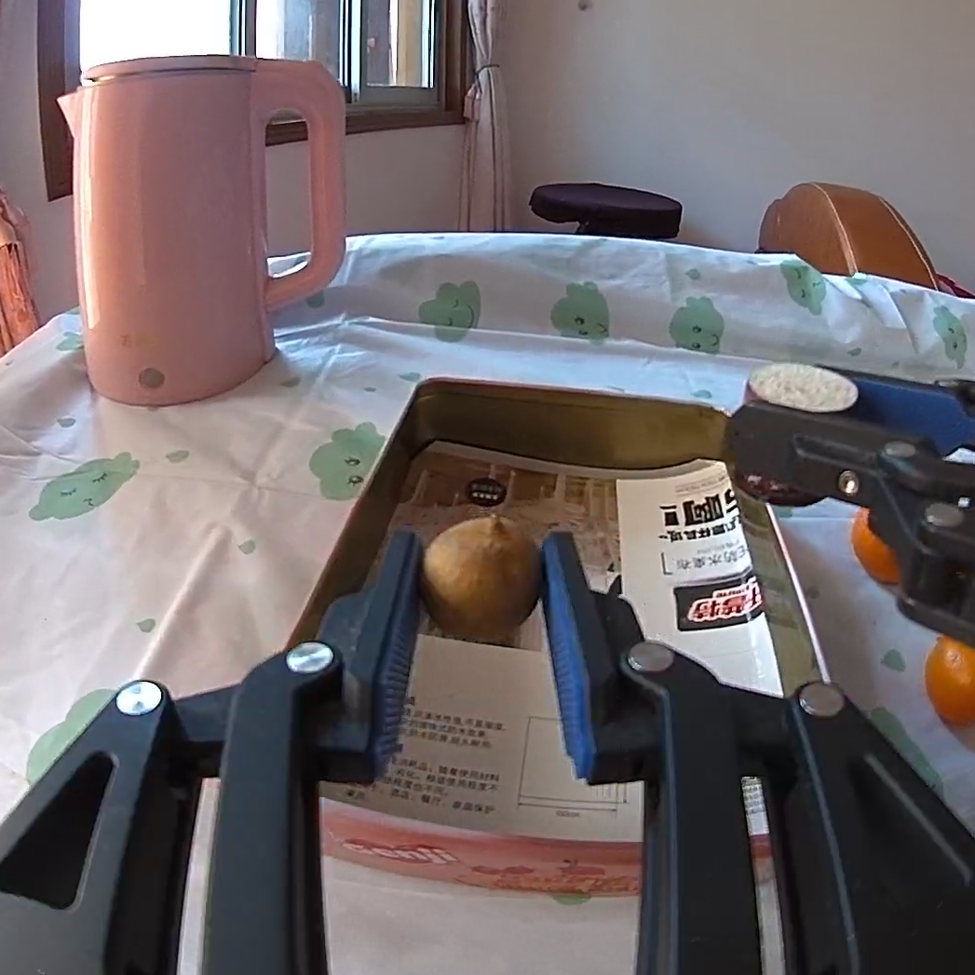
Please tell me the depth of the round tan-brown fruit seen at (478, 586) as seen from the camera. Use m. 0.102 meters.
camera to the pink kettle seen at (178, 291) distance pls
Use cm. 30.3 centimeters.
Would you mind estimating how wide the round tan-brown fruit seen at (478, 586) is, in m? 0.023 meters.
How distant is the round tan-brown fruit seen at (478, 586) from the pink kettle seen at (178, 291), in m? 0.289 meters.
